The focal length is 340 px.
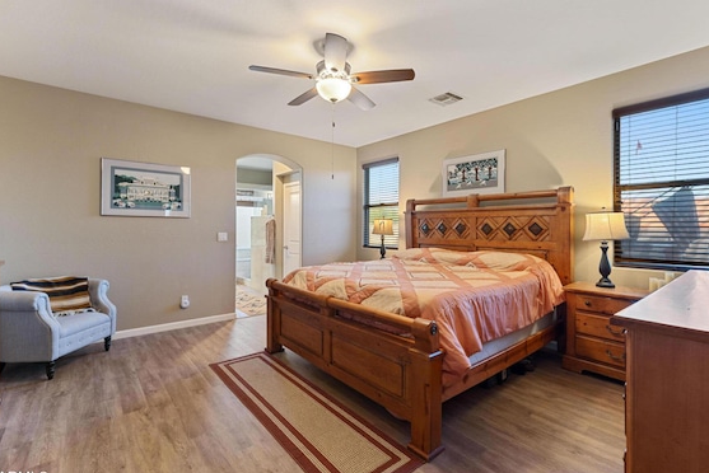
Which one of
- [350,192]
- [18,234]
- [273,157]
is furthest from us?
[350,192]

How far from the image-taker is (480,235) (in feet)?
13.3

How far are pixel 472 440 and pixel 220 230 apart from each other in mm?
3826

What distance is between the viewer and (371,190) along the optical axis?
595 centimetres

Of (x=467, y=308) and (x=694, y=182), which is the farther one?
(x=694, y=182)

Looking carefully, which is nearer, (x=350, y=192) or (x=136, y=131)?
(x=136, y=131)

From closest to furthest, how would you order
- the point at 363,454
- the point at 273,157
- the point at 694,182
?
the point at 363,454
the point at 694,182
the point at 273,157

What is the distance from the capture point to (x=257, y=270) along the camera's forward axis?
732 cm

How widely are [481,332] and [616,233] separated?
170 cm

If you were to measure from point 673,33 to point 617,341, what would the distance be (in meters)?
2.41

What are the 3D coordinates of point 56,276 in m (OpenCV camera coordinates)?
(-3.07, 0.41, 3.61)

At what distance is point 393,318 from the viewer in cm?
209

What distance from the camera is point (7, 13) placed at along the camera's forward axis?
2.34 metres

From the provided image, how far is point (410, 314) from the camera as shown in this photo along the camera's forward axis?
2101 mm

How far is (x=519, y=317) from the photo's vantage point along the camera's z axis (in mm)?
2553

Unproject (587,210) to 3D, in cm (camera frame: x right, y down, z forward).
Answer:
(232, -26, 331)

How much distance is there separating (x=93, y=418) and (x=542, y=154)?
454 cm

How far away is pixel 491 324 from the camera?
231 centimetres

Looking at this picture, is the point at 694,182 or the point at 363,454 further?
the point at 694,182

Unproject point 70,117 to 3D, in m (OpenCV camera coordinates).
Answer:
(-2.98, -1.26, 3.65)

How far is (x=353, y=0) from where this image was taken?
214cm

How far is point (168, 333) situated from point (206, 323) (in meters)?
0.48

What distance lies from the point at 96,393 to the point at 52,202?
2.12 metres
